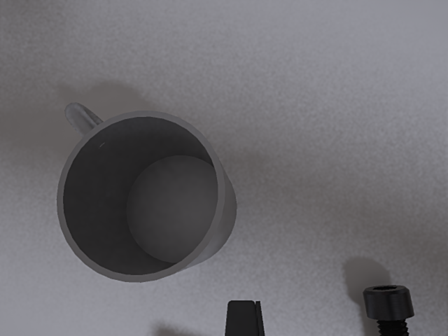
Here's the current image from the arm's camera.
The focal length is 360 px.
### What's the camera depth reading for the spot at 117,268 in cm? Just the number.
16.1

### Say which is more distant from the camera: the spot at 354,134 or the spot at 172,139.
spot at 354,134

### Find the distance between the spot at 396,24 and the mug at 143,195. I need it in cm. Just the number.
21.0

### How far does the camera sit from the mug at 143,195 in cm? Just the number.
23.7

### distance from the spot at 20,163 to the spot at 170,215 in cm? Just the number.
11.8

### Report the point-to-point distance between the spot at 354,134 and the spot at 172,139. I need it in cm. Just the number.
12.0

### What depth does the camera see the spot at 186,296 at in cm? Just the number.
22.6

